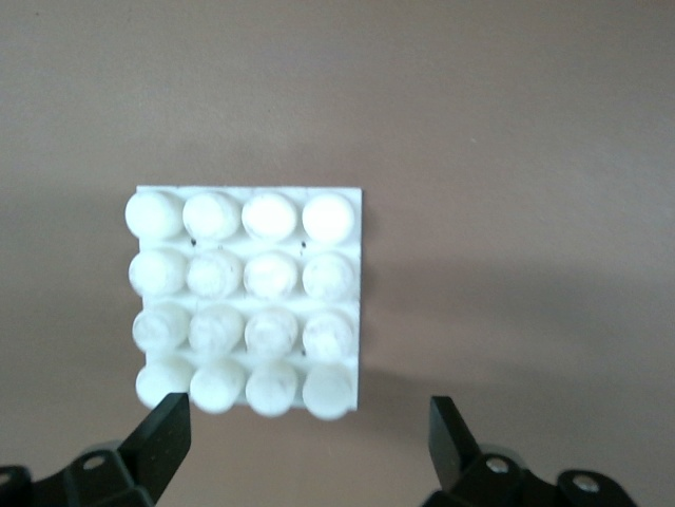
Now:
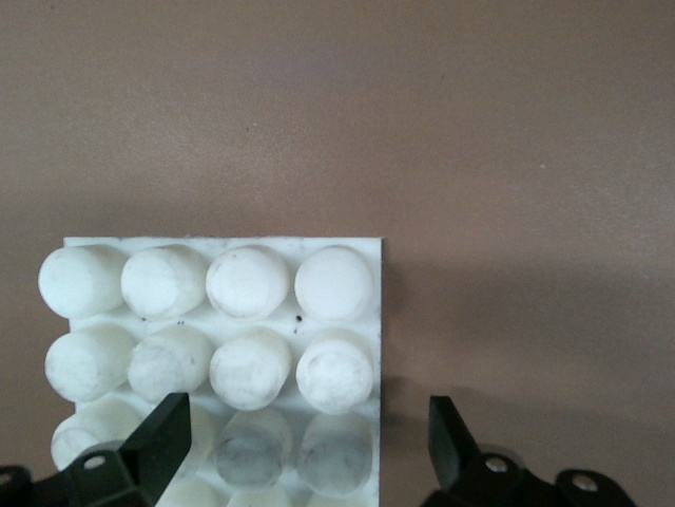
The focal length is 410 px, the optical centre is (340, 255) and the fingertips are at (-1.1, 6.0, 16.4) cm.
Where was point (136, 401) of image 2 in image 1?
[187, 303]
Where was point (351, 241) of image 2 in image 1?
[341, 190]
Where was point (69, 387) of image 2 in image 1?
[146, 287]
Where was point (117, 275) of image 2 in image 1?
[180, 210]
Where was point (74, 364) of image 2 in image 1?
[149, 271]
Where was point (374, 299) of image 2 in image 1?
[356, 228]
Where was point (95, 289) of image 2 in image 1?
[166, 219]
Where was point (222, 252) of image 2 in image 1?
[251, 196]
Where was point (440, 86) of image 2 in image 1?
[403, 82]
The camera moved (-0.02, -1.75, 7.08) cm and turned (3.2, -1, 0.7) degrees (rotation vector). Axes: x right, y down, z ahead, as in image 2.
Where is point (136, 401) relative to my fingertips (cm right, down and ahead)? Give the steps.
Same point in image 1: (187, 303)
Lens distortion: small
Without the rotation = (187, 303) rotated by (-3.2, 1, -0.7) degrees = (195, 328)
Disparity in y = 328 − 401 = -73 px
Pixels from centre = 328 − 255 = 73 px
Depth = (focal length × move down − pixels from centre × move ahead) / disparity = (410 × (-1.75) − 73 × 7.08) / (-73) = (-717.5 − 516.84) / (-73) = -1234.34 / (-73) = 16.9 cm
Right of the camera ≈ -8.5 cm
Down from the camera ≈ 6.2 cm
From the fingertips = (right, down, depth) − fingertips = (-8.5, 6.2, 16.9) − (-1.1, 6.0, 16.4) = (-7.4, 0.2, 0.5) cm
Between the fingers? no
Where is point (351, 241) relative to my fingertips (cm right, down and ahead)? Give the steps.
Same point in image 1: (341, 190)
Lens distortion: small
Without the rotation = (341, 190) rotated by (-3.2, 1, -0.7) degrees = (347, 213)
Disparity in y = 213 − 241 = -28 px
Pixels from centre = 213 − 255 = -42 px
Depth = (focal length × move down − pixels from centre × move ahead) / disparity = (410 × (-1.75) − (-42) × 7.08) / (-28) = (-717.5 − (-297.36)) / (-28) = -420.14 / (-28) = 15.0 cm
Right of the camera = (x − centre x) × depth / focal length = (351 − 340) × 15.0 / 410 = 0.4 cm
Down from the camera = (y − centre y) × depth / focal length = (241 − 255) × 15.0 / 410 = -0.5 cm
From the fingertips = (right, down, depth) − fingertips = (0.4, -0.5, 15.0) − (-1.1, 6.0, 16.4) = (1.5, -6.5, -1.4) cm
Between the fingers? no
